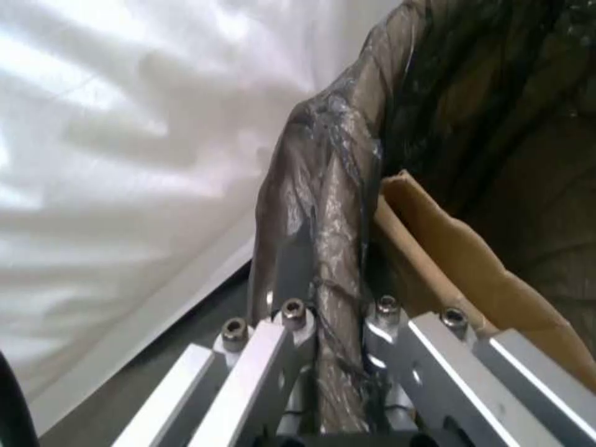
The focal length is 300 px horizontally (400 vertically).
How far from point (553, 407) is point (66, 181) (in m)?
0.290

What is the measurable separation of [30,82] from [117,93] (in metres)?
0.052

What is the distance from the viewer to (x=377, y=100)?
0.114 m

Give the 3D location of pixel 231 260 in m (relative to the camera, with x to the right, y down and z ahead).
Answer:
(-0.075, 0.030, 0.348)

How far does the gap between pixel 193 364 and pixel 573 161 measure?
0.245m

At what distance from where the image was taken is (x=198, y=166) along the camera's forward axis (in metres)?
0.277

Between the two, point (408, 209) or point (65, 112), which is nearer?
point (408, 209)

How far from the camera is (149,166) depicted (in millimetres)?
255

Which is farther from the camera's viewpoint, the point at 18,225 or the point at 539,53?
the point at 18,225

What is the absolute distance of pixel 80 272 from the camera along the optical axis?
10.17 inches

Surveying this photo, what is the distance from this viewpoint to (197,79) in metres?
0.251

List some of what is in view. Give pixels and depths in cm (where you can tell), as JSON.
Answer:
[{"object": "flat brown paper bag", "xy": [447, 248], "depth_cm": 14.6}, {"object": "trash bin", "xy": [323, 187]}]

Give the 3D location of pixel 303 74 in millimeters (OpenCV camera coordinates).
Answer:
(6, -109, 290)

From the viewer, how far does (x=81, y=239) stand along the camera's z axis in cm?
24.7

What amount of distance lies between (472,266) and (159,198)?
24.3 cm

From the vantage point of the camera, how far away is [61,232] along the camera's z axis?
0.238 meters

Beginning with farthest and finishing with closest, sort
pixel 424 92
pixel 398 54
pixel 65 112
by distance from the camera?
pixel 65 112, pixel 424 92, pixel 398 54

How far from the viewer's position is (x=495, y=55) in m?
0.160
